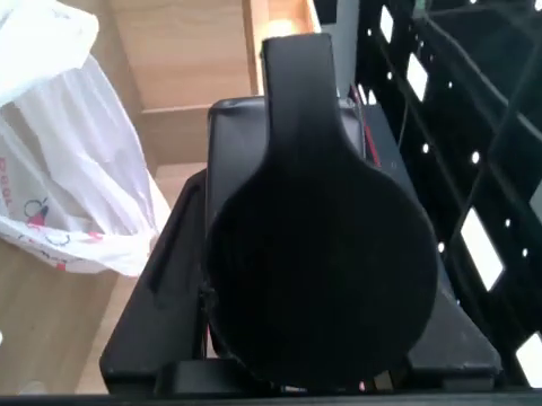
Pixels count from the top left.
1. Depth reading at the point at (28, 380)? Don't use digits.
Thirty-eight centimetres
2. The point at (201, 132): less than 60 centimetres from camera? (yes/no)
No
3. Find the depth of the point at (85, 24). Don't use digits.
Twenty-nine centimetres
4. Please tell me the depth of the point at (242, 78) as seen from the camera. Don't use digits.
Seventy-five centimetres
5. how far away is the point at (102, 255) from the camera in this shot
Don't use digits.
Forty-five centimetres
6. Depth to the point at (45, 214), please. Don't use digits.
Forty-two centimetres
